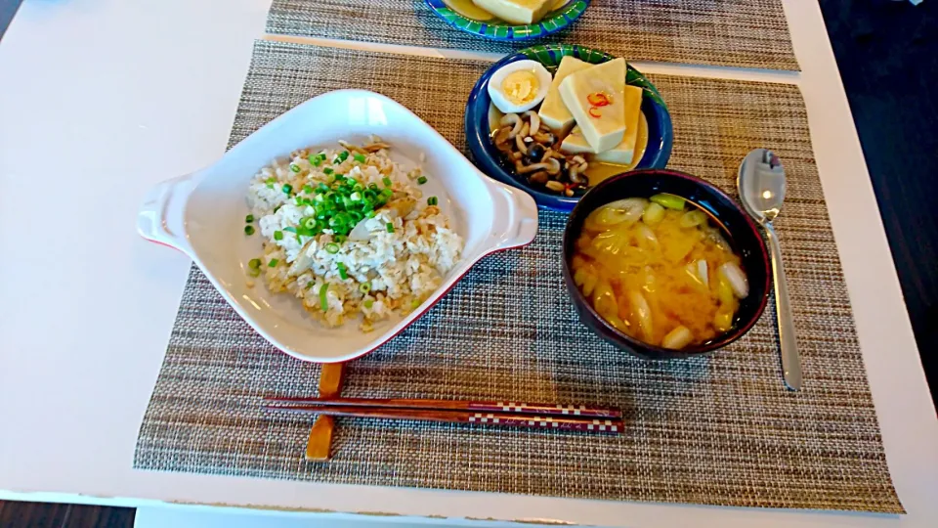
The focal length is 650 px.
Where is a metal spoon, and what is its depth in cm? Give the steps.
Location: (763, 211)
Endpoints: (755, 149), (796, 389)
Size in pixels = sqrt((796 - 755)**2 + (389 - 149)**2) = 243 px
True size ~ 17.0 cm
Distance from the camera = focal length * true size / size in pixels = 650 * 17.0 / 243 = 45.5 cm
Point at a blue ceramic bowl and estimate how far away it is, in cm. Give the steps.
Location: (551, 64)
Endpoints: (465, 128), (668, 114)
Size in pixels = sqrt((668 - 465)**2 + (128 - 114)**2) = 203 px
True size ~ 14.0 cm
Distance from the camera = focal length * true size / size in pixels = 650 * 14.0 / 203 = 44.8 cm
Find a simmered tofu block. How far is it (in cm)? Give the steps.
Location: (598, 103)
Endpoints: (594, 66), (603, 151)
Size in pixels = sqrt((603 - 594)**2 + (151 - 66)**2) = 85 px
True size ~ 5.8 cm
Distance from the camera = focal length * true size / size in pixels = 650 * 5.8 / 85 = 44.4 cm
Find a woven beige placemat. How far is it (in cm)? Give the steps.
Location: (544, 347)
Endpoints: (175, 330), (861, 359)
Size in pixels = sqrt((861 - 175)**2 + (359 - 330)**2) = 687 px
True size ~ 41.9 cm
Distance from the camera = focal length * true size / size in pixels = 650 * 41.9 / 687 = 39.6 cm
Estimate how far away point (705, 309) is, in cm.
37.5
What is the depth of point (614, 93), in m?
0.45
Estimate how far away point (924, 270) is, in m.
0.56
